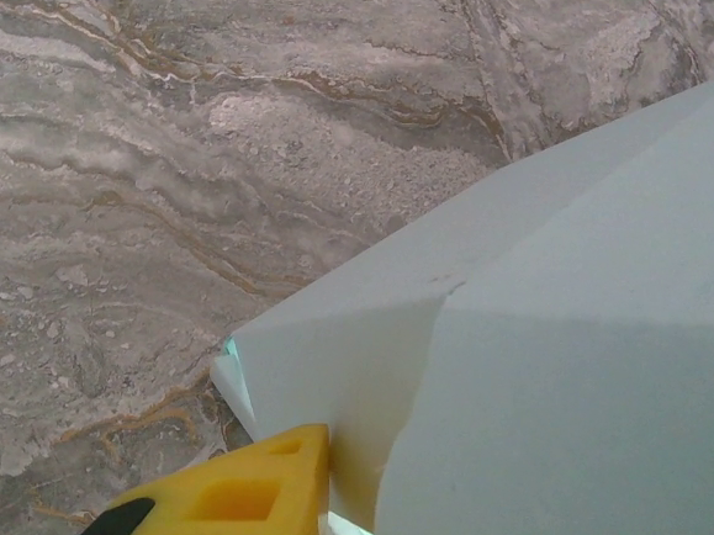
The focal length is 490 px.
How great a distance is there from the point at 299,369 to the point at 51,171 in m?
0.149

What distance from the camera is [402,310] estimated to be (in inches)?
2.80

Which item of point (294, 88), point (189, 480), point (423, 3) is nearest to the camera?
point (189, 480)

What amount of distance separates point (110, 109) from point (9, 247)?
0.072 metres

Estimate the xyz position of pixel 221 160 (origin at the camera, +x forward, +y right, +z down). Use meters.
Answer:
(0.216, -0.060, -0.048)

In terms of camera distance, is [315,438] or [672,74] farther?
[672,74]

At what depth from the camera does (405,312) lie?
0.232ft

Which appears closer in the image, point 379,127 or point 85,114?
point 85,114

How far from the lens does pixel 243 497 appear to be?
71 millimetres

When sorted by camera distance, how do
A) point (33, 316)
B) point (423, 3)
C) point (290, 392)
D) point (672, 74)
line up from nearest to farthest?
point (290, 392) → point (33, 316) → point (423, 3) → point (672, 74)

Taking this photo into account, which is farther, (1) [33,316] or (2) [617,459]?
(1) [33,316]

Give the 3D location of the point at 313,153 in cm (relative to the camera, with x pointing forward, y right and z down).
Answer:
(23.5, -2.1, -5.5)

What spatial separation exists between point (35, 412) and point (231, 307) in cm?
7.3

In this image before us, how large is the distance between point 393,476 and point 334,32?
0.260 m

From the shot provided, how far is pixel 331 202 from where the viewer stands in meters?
0.227

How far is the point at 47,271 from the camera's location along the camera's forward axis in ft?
0.575

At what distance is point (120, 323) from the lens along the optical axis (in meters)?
0.177

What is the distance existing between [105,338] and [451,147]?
194 mm

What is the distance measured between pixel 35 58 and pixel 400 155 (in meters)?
0.169

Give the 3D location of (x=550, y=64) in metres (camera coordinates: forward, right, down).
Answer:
(0.328, 0.132, -0.138)

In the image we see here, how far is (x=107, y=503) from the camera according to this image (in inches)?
6.13

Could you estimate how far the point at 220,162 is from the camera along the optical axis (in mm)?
216

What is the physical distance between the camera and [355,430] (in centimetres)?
8.6
